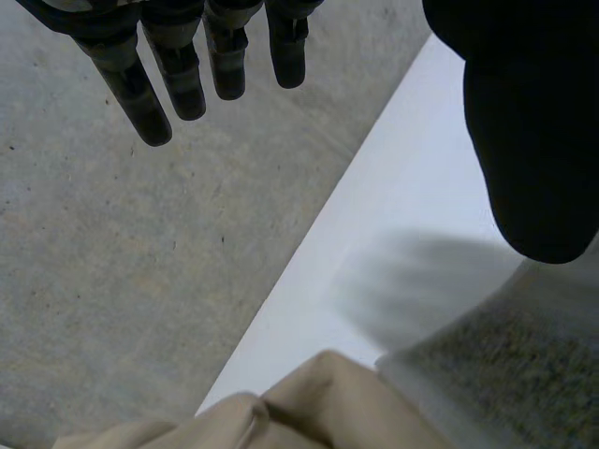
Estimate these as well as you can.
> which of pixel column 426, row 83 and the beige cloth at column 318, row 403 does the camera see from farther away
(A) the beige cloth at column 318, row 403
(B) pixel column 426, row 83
B
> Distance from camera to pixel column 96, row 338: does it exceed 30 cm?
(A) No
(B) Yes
B
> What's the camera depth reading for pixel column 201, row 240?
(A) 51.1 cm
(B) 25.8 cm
A
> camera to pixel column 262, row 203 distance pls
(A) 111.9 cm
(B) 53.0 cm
B
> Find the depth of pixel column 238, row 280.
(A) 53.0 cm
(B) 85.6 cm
A
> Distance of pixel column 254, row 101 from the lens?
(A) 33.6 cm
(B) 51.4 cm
B
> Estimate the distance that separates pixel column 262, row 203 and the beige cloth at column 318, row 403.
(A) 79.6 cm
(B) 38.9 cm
B
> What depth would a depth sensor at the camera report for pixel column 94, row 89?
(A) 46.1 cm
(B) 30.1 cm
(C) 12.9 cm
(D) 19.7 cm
A
